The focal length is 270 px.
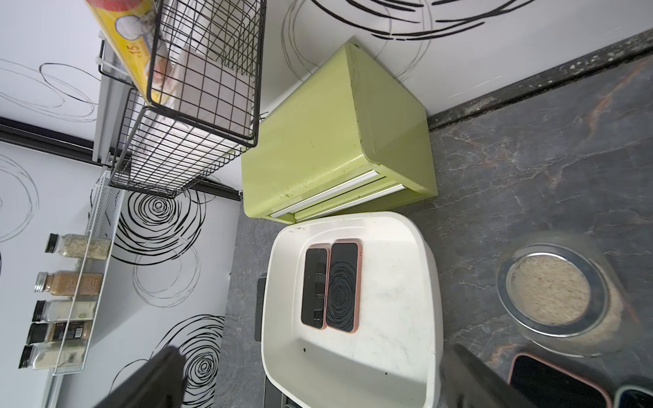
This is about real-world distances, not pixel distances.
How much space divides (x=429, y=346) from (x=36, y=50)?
70.0 cm

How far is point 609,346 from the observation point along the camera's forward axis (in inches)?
10.29

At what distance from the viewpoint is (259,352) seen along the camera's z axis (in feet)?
2.203

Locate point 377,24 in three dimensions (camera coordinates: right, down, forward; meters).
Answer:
(0.062, -0.205, 0.334)

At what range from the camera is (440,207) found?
1.332 ft

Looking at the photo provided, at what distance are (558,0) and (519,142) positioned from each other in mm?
139

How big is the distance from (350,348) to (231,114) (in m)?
0.414

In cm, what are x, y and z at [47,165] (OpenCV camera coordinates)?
(-71.8, -9.3, 65.3)

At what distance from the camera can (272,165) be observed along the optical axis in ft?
1.429

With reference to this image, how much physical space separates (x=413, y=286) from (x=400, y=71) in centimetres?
29.6

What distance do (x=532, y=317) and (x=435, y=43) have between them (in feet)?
0.998

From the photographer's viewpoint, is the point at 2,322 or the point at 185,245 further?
the point at 185,245

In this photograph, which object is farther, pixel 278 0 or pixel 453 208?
pixel 453 208

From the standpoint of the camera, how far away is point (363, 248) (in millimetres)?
494

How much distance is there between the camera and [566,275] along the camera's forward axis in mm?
216

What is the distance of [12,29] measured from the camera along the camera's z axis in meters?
0.373

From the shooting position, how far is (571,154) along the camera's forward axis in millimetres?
313

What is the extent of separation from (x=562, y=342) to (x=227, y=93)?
0.396 metres

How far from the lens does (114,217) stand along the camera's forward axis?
2.228 feet

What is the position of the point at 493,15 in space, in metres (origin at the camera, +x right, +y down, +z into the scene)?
(0.187, -0.197, 0.311)

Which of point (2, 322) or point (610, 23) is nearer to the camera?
point (610, 23)

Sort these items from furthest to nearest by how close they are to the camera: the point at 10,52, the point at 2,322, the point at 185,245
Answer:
the point at 185,245, the point at 2,322, the point at 10,52

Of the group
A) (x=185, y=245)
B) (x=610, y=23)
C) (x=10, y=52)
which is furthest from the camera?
(x=185, y=245)
